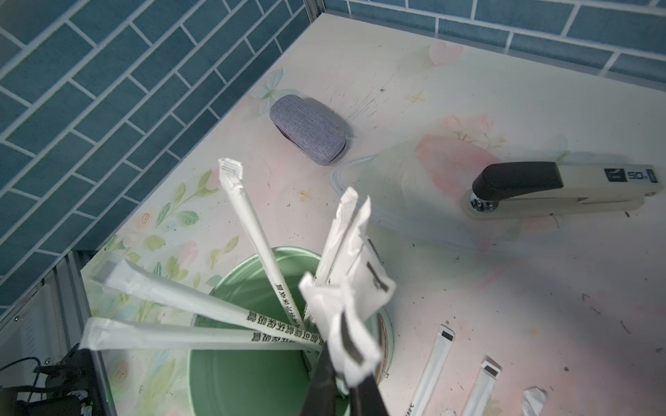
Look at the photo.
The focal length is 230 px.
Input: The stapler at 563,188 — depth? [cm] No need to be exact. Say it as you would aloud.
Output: twenty-one centimetres
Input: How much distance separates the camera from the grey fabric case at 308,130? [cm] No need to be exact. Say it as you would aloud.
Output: thirty-five centimetres
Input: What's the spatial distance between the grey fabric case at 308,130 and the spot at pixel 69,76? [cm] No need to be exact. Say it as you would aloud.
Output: thirty-eight centimetres
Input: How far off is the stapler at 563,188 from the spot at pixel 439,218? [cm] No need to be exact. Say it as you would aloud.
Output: eleven centimetres
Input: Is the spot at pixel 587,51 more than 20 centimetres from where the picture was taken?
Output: yes
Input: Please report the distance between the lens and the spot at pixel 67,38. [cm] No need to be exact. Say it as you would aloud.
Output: thirty-four centimetres
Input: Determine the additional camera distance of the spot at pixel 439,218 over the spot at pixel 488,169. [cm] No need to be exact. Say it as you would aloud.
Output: six centimetres
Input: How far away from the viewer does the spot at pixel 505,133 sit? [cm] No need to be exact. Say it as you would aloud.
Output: thirty centimetres
